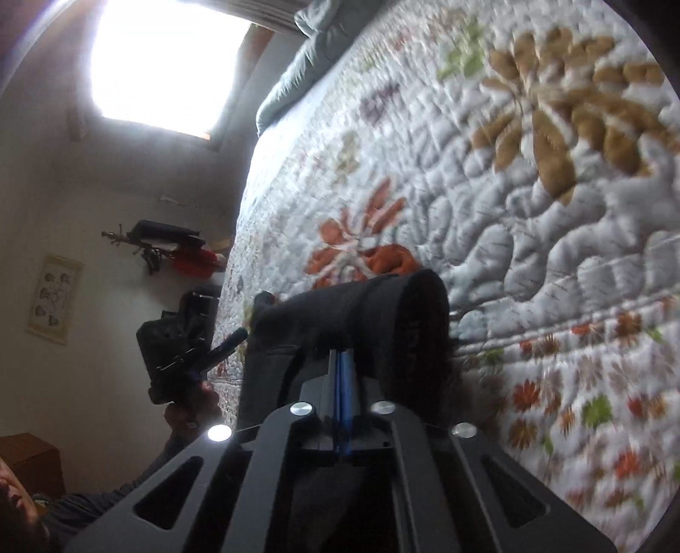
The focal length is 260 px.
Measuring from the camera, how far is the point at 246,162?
2.28 m

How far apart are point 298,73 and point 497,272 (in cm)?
108.7

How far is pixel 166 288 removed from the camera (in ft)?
7.52

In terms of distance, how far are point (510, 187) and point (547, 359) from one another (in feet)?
0.32

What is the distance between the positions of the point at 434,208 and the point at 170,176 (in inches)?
120.37

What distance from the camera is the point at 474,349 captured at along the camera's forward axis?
140mm

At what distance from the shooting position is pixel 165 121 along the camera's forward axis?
1716 mm

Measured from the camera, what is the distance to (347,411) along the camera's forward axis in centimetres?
8.1

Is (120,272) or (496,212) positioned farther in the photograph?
(120,272)

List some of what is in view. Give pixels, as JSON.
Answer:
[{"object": "pants", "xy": [361, 323]}]

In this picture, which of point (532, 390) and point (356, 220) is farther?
point (356, 220)

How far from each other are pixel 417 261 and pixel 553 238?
0.335 ft

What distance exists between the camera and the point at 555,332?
0.318 ft

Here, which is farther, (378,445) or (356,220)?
(356,220)

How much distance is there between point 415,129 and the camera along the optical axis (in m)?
0.20

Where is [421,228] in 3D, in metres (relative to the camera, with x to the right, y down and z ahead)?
(0.061, -0.046, 0.184)

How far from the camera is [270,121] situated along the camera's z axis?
1.28m

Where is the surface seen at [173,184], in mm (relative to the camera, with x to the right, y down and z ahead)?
(-1870, -1182, 2328)
